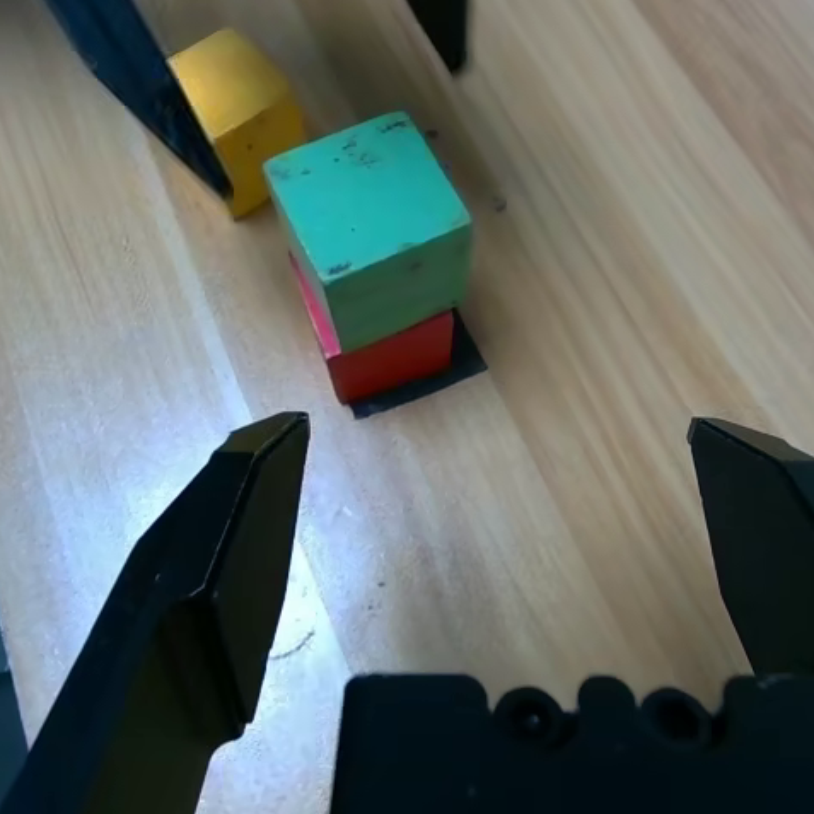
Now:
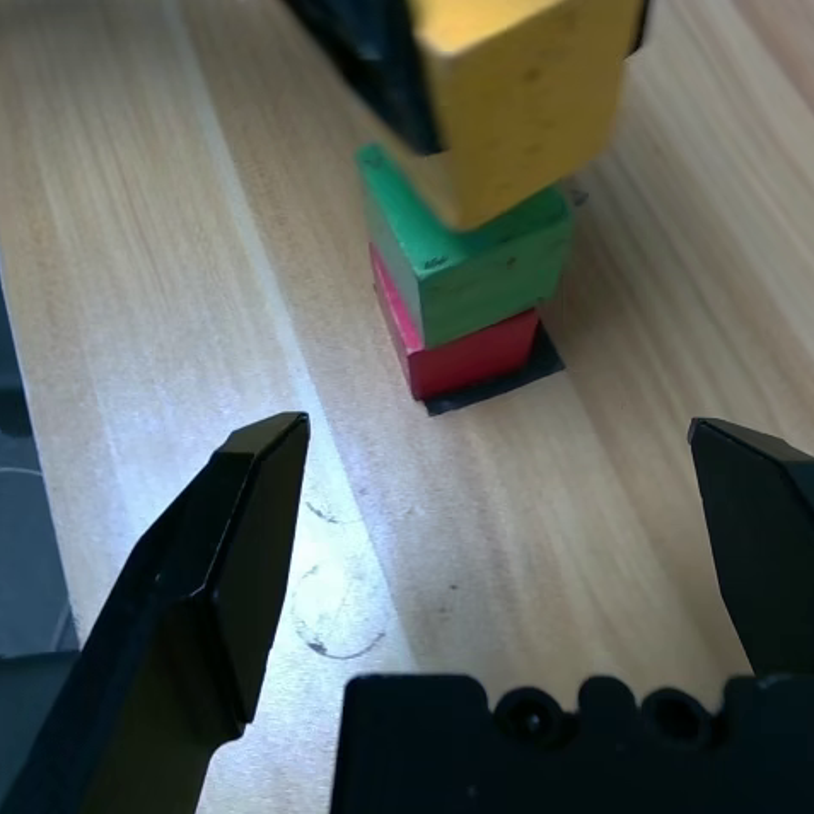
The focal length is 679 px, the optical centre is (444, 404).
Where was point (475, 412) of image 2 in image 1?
[400, 413]
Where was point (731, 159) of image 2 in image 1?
[645, 165]
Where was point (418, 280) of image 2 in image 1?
[324, 286]
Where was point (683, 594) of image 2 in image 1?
[602, 582]
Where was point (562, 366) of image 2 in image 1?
[484, 366]
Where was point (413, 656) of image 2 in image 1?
[342, 653]
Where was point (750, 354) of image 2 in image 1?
[663, 350]
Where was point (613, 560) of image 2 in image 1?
[535, 552]
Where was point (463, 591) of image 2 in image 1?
[390, 588]
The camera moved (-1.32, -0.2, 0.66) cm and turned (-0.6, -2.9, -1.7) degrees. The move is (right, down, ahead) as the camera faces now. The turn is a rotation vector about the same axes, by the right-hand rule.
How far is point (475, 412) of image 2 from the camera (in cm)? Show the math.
In image 1: (400, 413)
Lens distortion: small
Corrected for the turn = (400, 413) rotated by (0.6, 2.9, 1.7) degrees = (434, 405)
Shift in x = 434 - 475 = -41 px
Pixels from centre = 434 - 444 = -10 px
Depth = (focal length * move right - pixels from centre * move ahead) / shift = (679 * (-1.32) - (-10) * 0.66) / (-41) = (-896.28 - (-6.6)) / (-41) = -889.68 / (-41) = 21.7 cm
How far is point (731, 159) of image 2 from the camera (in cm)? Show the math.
In image 1: (645, 165)
Lens distortion: small
Corrected for the turn = (645, 165) rotated by (0.6, 2.9, 1.7) degrees = (691, 160)
Shift in x = 691 - 731 = -40 px
Pixels from centre = 691 - 444 = 247 px
Depth = (focal length * move right - pixels from centre * move ahead) / shift = (679 * (-1.32) - 247 * 0.66) / (-40) = (-896.28 - 163.02) / (-40) = -1059.3 / (-40) = 26.5 cm
